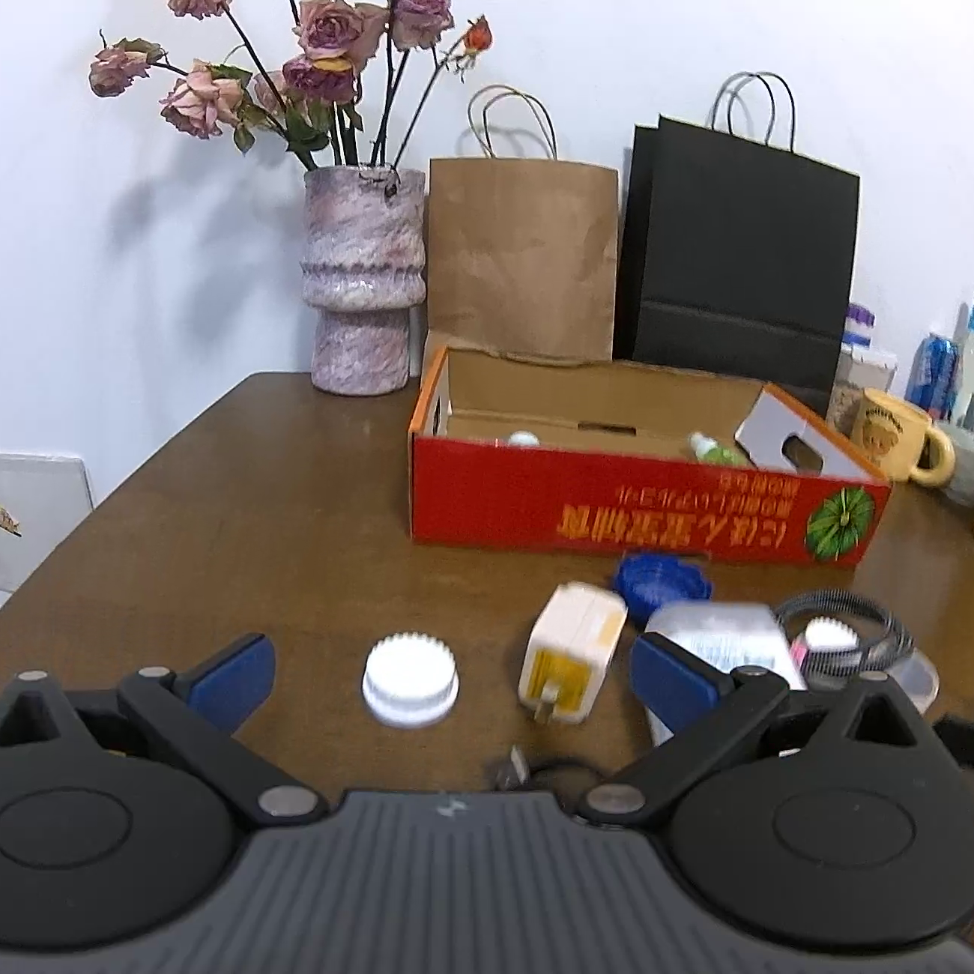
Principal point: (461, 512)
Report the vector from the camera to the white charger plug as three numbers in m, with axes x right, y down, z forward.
(0.046, 0.057, 0.207)

